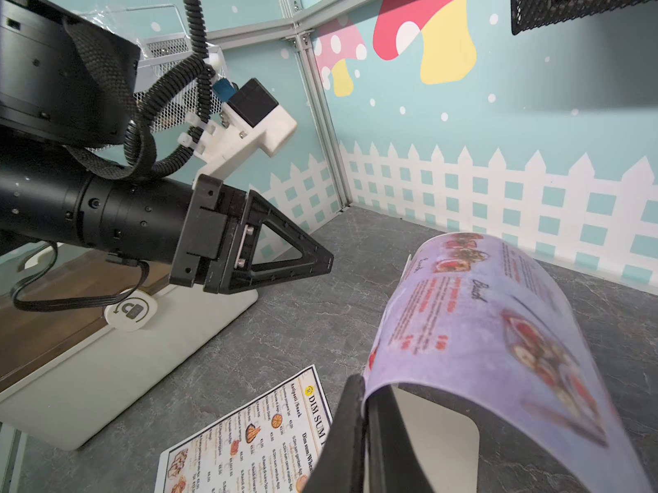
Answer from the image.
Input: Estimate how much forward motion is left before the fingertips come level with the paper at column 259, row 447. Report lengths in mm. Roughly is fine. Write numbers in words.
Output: one hundred twenty-eight millimetres
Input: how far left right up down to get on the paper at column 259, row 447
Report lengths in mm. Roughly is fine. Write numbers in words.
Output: left: one hundred thirty millimetres and down: two hundred sixty-eight millimetres
